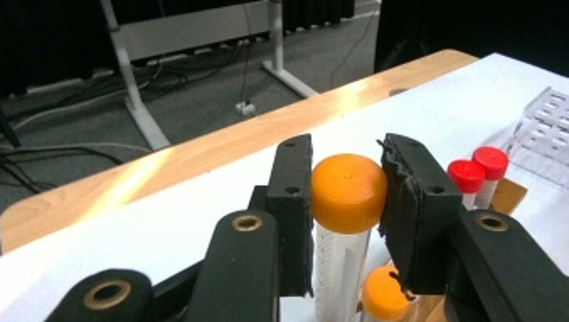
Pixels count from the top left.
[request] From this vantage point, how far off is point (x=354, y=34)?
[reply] Approximately 2.51 m.
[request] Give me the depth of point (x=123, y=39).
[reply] Approximately 1.54 m.
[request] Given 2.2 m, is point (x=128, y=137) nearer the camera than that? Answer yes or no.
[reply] Yes.
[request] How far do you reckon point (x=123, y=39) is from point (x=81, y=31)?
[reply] Approximately 0.50 m.
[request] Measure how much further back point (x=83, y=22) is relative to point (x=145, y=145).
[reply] Approximately 0.33 m.
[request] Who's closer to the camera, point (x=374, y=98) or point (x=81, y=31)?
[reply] Point (x=374, y=98).
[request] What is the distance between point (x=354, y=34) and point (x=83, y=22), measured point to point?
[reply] Approximately 1.63 m.
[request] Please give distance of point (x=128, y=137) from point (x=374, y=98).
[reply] Approximately 1.28 m.
